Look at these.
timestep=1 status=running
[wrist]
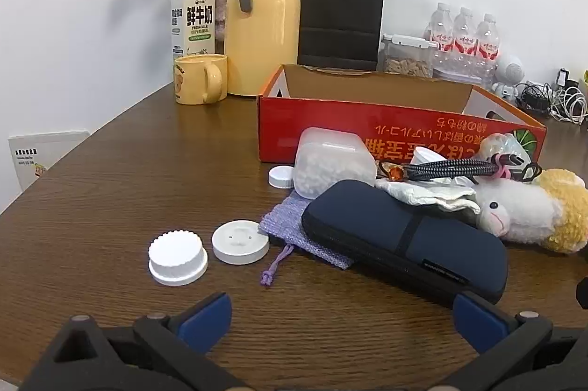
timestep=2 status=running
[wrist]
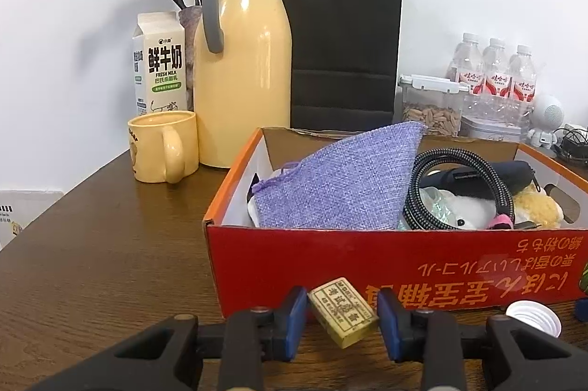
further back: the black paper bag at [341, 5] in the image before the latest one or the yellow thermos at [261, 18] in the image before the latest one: the black paper bag
